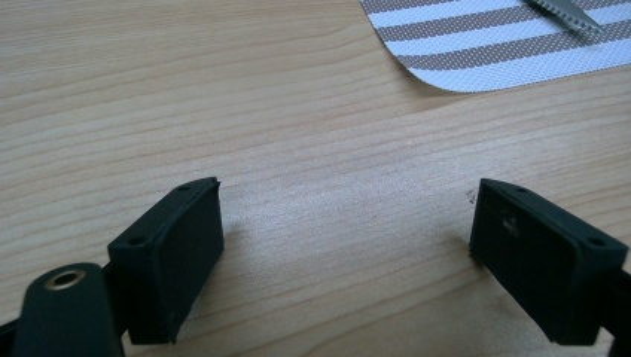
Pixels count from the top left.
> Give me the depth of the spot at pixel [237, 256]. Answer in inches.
approx. 4 inches
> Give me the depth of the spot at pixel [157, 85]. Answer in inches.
approx. 5 inches
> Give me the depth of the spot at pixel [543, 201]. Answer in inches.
approx. 3 inches
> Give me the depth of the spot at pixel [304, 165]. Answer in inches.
approx. 5 inches
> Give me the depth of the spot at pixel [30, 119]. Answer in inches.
approx. 5 inches
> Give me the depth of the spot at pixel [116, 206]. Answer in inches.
approx. 4 inches
